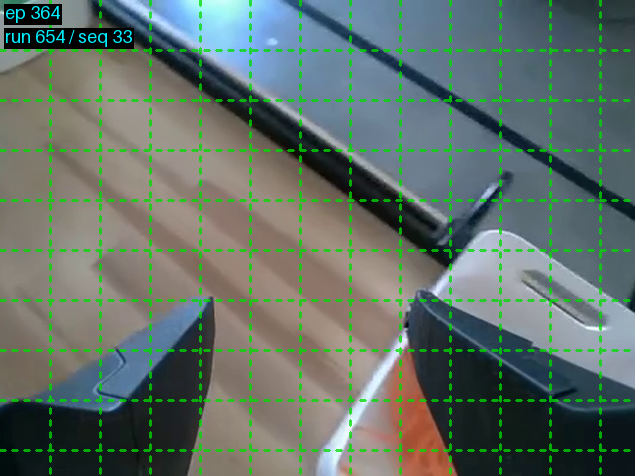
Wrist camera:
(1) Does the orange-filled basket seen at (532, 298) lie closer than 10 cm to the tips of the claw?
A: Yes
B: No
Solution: B
